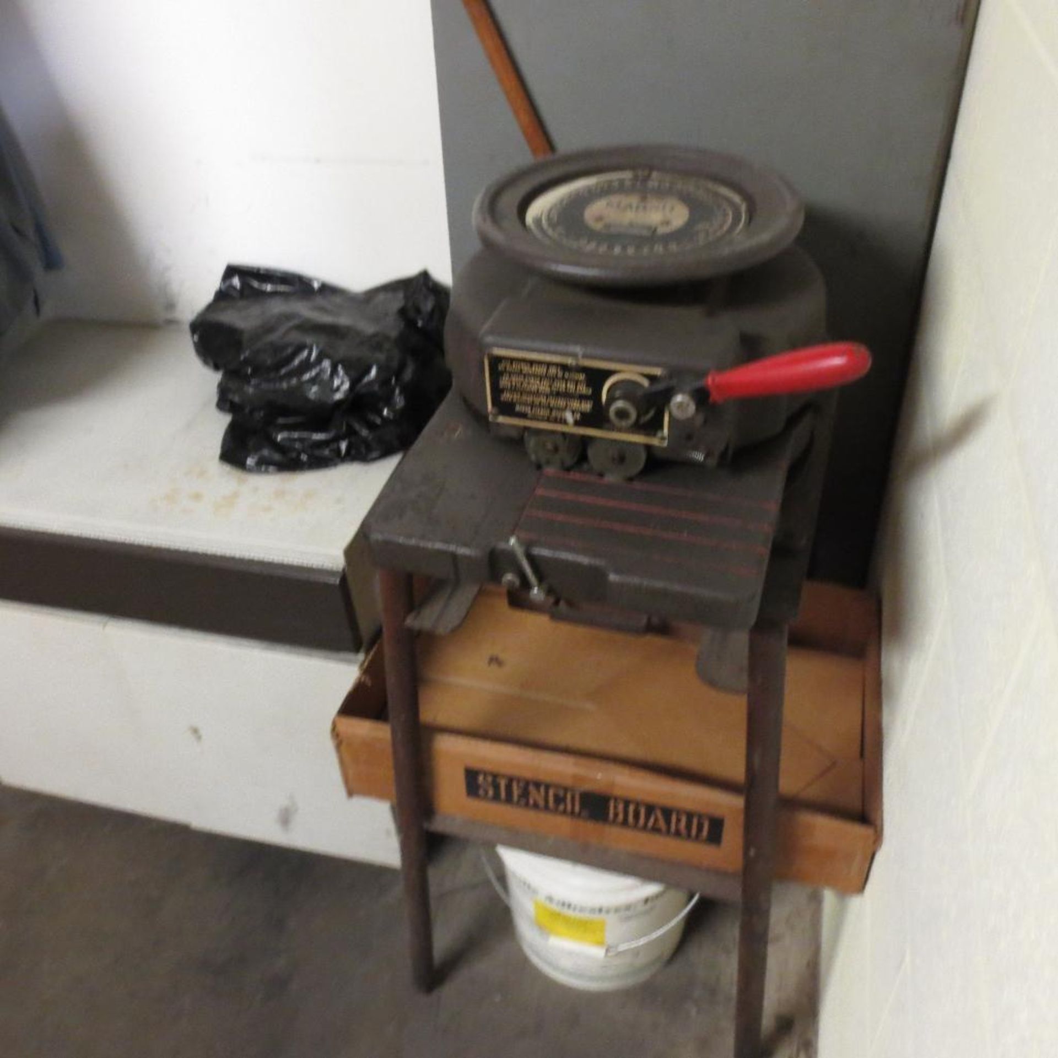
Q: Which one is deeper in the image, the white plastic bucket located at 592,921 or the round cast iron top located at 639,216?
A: the white plastic bucket
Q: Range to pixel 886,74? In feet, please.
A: ~6.1 feet
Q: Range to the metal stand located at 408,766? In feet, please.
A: ~6.1 feet
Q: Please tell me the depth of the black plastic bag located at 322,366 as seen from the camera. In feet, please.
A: ~6.8 feet
